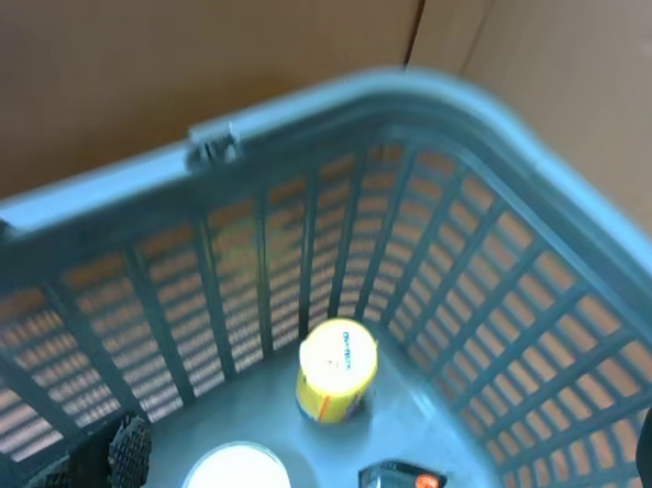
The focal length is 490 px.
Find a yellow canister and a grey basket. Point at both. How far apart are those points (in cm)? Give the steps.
Yellow canister: at (337, 350), depth ~ 36.6 cm
Grey basket: at (370, 203), depth ~ 35.2 cm
Gap in the image plane ~ 11.0 cm
Depth gap = 36.6 - 35.2 = 1.4 cm
Straight-line distance = sqrt(gap in the image plane**2 + depth gap**2) = sqrt(11.0**2 + 1.4**2) = 11.1 cm
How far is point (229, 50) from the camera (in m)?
0.431
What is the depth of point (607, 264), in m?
0.270
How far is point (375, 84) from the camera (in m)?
0.284
